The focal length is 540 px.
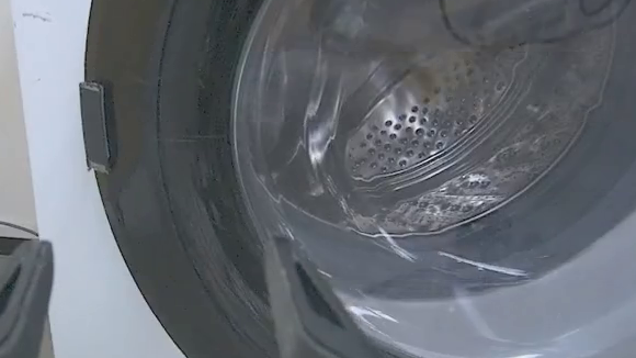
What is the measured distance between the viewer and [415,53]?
1.413ft

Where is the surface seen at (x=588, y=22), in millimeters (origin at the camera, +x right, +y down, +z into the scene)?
(177, -104, 426)

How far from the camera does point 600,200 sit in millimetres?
457

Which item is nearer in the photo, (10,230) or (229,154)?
(229,154)

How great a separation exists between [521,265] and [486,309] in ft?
0.150

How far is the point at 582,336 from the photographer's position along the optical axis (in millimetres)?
493

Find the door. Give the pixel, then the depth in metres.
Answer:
(177, 224), 0.387 metres

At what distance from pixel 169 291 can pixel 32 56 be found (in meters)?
0.202

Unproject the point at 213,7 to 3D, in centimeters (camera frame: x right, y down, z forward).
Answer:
(-6.5, -10.8, 34.1)

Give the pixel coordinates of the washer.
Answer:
(65, 171)

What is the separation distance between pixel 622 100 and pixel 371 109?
0.173m

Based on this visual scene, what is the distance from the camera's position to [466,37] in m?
0.429

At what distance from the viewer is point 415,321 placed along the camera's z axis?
481mm

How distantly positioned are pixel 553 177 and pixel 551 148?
24mm

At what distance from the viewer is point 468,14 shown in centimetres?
42.0

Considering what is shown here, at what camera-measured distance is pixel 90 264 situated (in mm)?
418

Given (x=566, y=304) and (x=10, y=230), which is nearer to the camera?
(x=566, y=304)

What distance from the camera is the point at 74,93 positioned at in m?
0.361

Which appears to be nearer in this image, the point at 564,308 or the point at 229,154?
the point at 229,154
